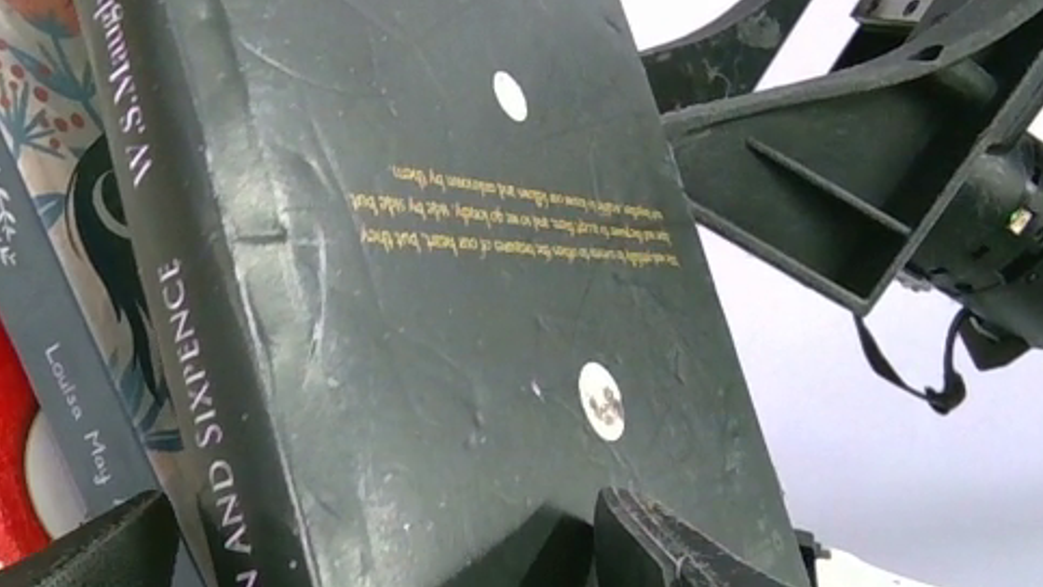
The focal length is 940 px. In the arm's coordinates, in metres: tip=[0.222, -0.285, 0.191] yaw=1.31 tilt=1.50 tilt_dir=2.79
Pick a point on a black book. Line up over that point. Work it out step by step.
Black book: pixel (435, 298)
Spot straight below the gripper: (382, 507)
Gap right in the picture ≈ -0.018 m (measured in the arm's xy plane; from this camera angle, the point appears right of the landing spot)
Gap up in the picture ≈ 0.019 m
Picture right, in the arm's axes = (cos(yaw), sin(yaw)) = (cos(1.31), sin(1.31)) = (0.258, 0.966)
Picture up, in the arm's axes = (-sin(yaw), cos(yaw)) = (-0.966, 0.258)
Move = gap right × picture right + gap up × picture up = -0.018 × (0.258, 0.966) + 0.019 × (-0.966, 0.258) = (-0.023, -0.012) m
Goal = tip + move = (0.222, -0.285) + (-0.023, -0.012) = (0.199, -0.297) m
Length of the move = √((-0.023)² + (-0.012)²) = 0.026 m
Lined up to begin with (within 0.02 m)? 0.026 ≥ 0.02, so no
